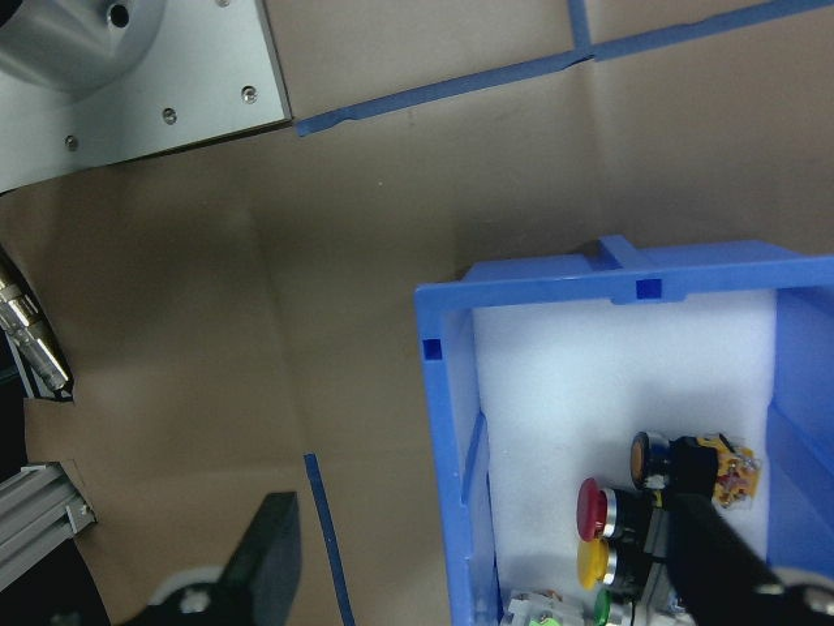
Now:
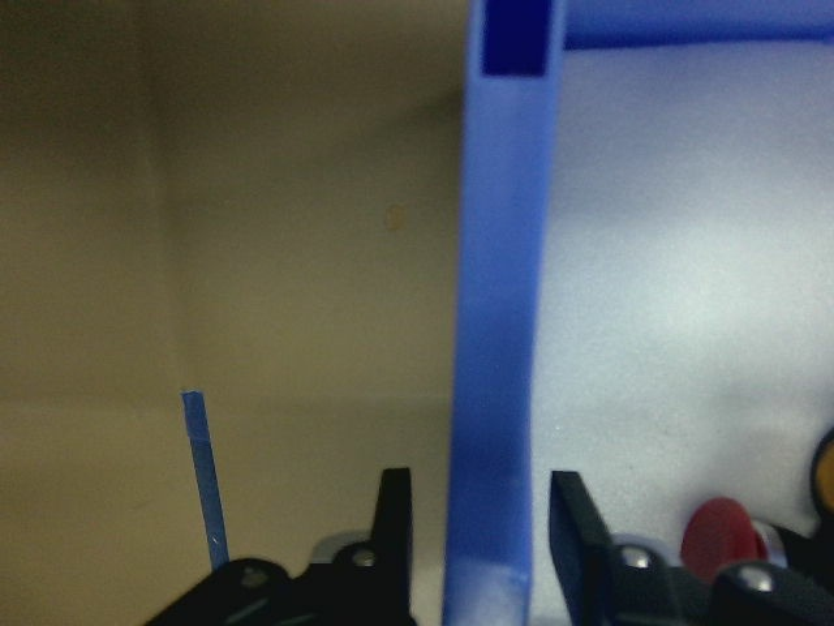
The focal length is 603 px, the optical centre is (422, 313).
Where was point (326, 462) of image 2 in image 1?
[388, 485]
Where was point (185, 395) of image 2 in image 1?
[305, 456]
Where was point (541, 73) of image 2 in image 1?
[444, 360]
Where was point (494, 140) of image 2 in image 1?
[434, 378]
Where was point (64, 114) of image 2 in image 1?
[229, 315]
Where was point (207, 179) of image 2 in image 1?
[309, 341]
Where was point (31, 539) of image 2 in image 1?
[219, 552]
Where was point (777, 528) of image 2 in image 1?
[615, 490]
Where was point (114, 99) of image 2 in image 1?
[256, 306]
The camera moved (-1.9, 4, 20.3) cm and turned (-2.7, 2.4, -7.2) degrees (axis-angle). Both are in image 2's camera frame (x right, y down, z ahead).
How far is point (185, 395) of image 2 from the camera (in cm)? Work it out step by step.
In image 1: (305, 456)
Lens distortion: small
Without the rotation = (305, 456) rotated by (2.7, -2.4, 7.2) degrees = (265, 410)
Disparity in x = 265 − 185 = 80 px
Pixels from centre = 265 − 422 = -157 px
Depth = (focal length × move right − pixels from centre × move ahead) ÷ disparity = (603 × (-1.9) − (-157) × 20.3) ÷ 80 = (-1145.7 − (-3187.1)) ÷ 80 = 2041.4 ÷ 80 = 25.5 cm
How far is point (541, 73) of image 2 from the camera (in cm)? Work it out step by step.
In image 1: (444, 360)
Lens distortion: small
Without the rotation = (444, 360) rotated by (2.7, -2.4, 7.2) degrees = (415, 332)
Disparity in y = 332 − 73 = 259 px
Pixels from centre = 332 − 313 = 19 px
Depth = (focal length × move down − pixels from centre × move ahead) ÷ disparity = (603 × 4 − 19 × 20.3) ÷ 259 = (2412 − 385.7) ÷ 259 = 2026.3 ÷ 259 = 7.8 cm
